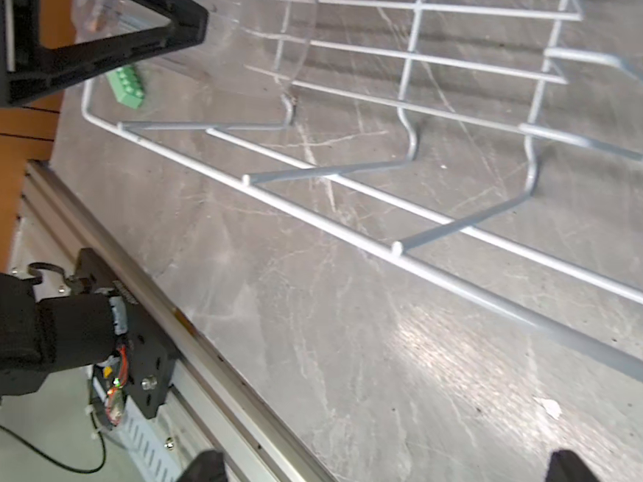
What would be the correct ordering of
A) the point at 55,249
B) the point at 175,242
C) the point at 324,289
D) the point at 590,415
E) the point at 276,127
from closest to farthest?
the point at 590,415 → the point at 324,289 → the point at 276,127 → the point at 175,242 → the point at 55,249

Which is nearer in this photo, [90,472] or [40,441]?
[90,472]

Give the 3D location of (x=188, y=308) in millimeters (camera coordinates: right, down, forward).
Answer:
(-109, 52, 454)

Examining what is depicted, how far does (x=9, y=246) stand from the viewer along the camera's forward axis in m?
0.76

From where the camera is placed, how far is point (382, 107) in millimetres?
302

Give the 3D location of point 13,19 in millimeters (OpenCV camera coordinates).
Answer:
(-104, -72, 183)

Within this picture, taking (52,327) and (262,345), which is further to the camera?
(52,327)

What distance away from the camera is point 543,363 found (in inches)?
9.29

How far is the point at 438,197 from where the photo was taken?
27.6 cm

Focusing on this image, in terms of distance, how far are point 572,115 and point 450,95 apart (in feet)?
0.23

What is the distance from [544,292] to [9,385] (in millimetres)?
418

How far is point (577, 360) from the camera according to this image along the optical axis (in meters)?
0.22

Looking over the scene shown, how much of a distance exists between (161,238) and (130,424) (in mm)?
169

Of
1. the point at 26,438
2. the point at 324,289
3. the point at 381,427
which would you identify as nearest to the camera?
the point at 381,427

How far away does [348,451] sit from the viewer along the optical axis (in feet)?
1.08

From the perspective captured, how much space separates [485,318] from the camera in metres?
0.26

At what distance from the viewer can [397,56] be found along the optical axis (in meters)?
0.27

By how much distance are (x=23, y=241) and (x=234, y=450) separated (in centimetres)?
47.0

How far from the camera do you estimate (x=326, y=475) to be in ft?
1.14

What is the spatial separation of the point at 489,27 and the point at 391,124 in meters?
0.08

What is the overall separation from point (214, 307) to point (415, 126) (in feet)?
0.75

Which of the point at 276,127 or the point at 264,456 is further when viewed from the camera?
the point at 264,456

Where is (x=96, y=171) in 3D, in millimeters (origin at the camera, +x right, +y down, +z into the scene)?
(-237, -74, 578)
